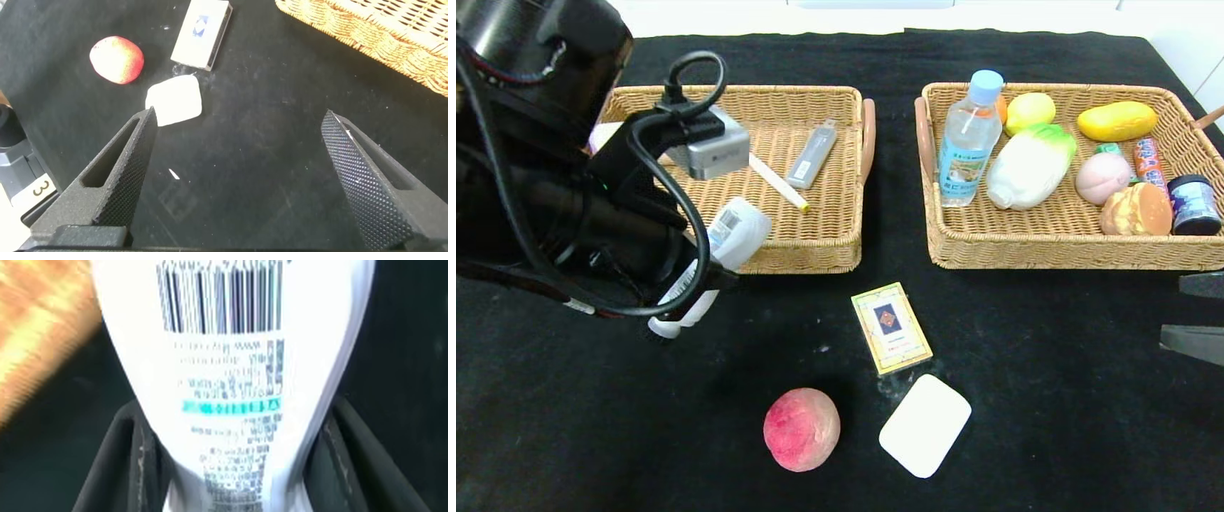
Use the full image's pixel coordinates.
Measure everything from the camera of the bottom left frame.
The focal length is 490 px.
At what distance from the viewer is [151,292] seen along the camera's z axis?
0.276ft

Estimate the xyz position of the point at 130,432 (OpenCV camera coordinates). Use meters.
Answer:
(-0.021, 0.010, 0.106)

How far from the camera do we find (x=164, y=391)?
93mm

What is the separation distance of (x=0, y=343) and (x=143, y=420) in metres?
0.15

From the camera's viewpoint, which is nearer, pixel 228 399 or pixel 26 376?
pixel 228 399

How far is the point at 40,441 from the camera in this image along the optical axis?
0.24 m

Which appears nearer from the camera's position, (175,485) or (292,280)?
(292,280)

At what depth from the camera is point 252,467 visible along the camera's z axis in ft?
0.33

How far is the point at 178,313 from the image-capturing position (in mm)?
85

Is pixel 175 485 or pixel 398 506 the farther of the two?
pixel 175 485

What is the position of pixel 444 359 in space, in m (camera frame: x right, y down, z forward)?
(0.097, -0.011, 0.224)

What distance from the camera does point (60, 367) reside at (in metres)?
0.23

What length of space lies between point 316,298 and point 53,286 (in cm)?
16.5

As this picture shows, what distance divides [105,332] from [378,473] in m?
0.17

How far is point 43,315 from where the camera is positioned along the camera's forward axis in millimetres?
161

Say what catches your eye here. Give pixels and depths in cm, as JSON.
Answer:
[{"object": "bottle", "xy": [231, 380], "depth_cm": 8.9}]

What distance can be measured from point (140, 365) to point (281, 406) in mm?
28

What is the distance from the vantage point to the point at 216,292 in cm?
8.2
